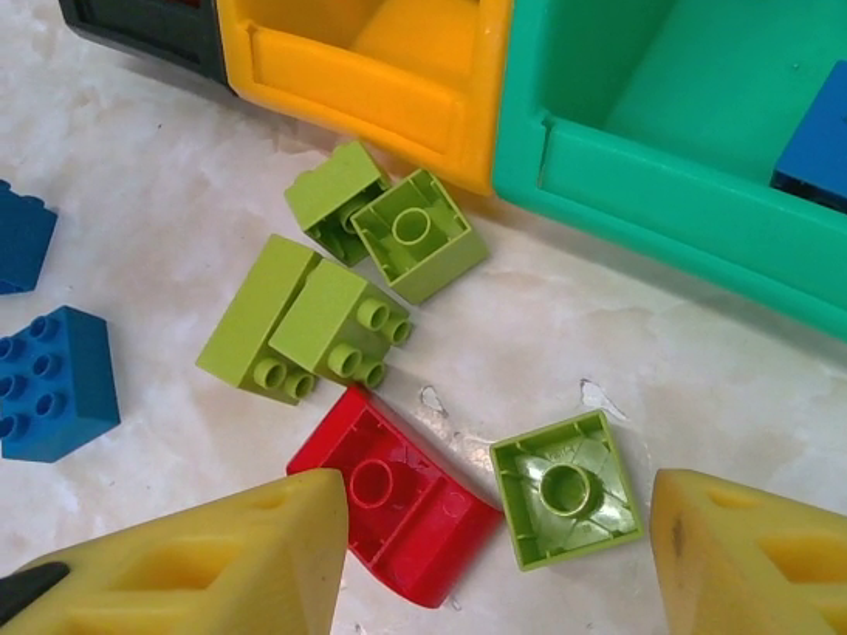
- What's the lateral misalignment of the green plastic bin at pixel (661, 84) relative to the jaws?
[A] right 2 in [B] left 2 in
- A
- Gripper needs to face the lime green plastic brick at pixel (569, 504). What's the shift across and up/down?
[A] right 1 in / down 2 in [B] right 1 in / up 2 in
- A
- How far does the hand have to reach forward to get level with the green plastic bin at pixel (661, 84)?
[A] 6 in [B] 3 in
- A
- How far is the lime green plastic brick at pixel (569, 504) in front of your fingers, counting only the direction they point?
[A] 1 in [B] 2 in
- B
